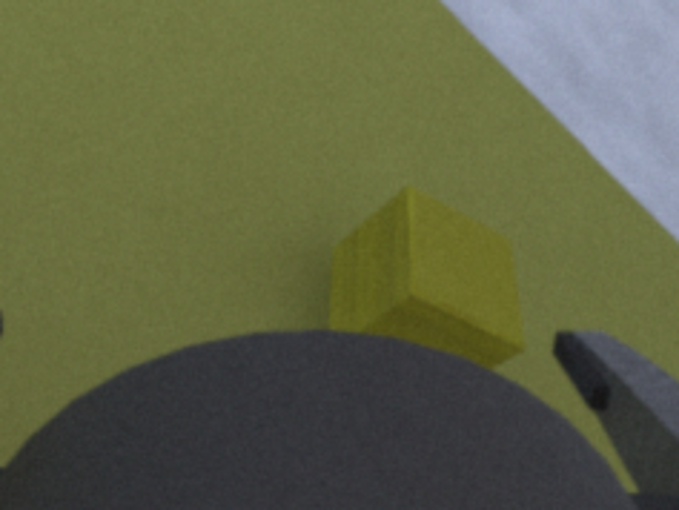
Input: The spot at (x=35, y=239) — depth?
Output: 21.3 cm
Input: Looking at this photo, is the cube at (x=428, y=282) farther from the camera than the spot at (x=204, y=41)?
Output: No
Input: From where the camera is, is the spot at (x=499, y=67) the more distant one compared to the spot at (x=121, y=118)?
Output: Yes
